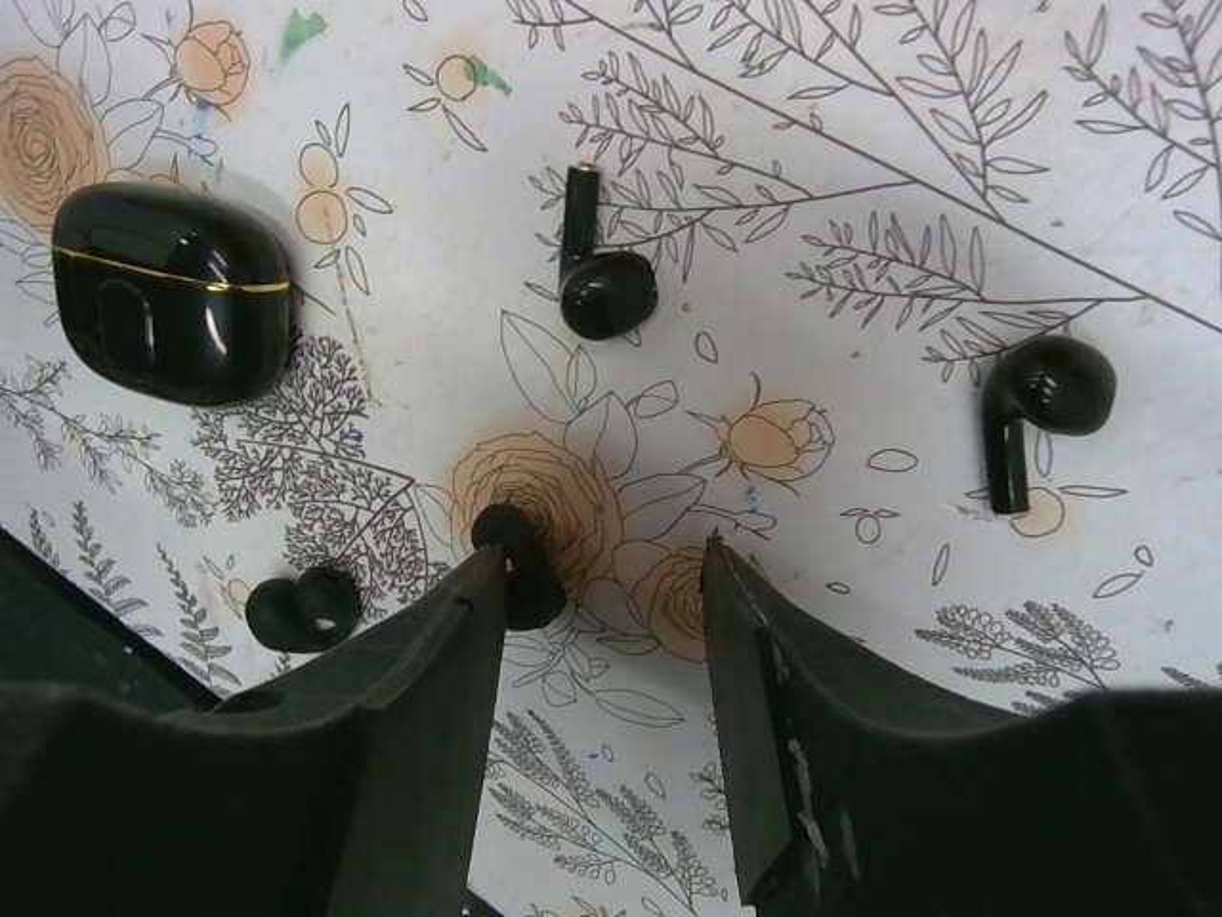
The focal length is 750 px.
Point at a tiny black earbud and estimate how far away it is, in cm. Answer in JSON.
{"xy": [308, 616], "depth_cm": 17.9}
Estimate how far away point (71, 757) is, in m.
0.034
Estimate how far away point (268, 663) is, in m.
0.203
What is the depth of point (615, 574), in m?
0.161
